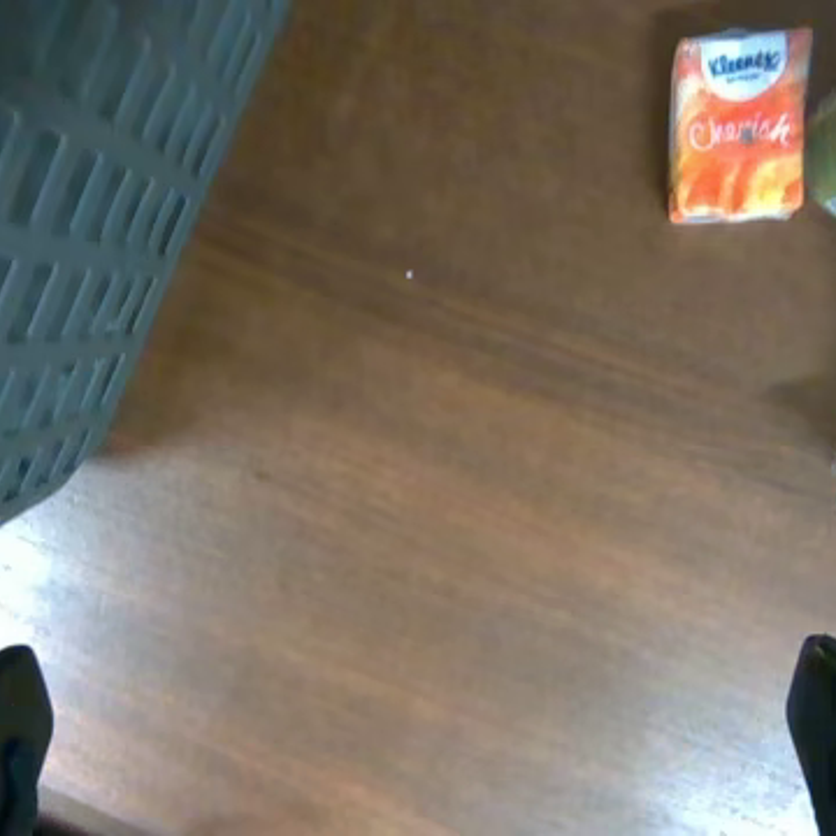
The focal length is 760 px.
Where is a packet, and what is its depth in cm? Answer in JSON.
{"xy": [739, 68], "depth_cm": 31.5}
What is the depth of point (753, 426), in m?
0.35
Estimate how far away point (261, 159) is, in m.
0.36
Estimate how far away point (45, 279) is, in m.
0.23
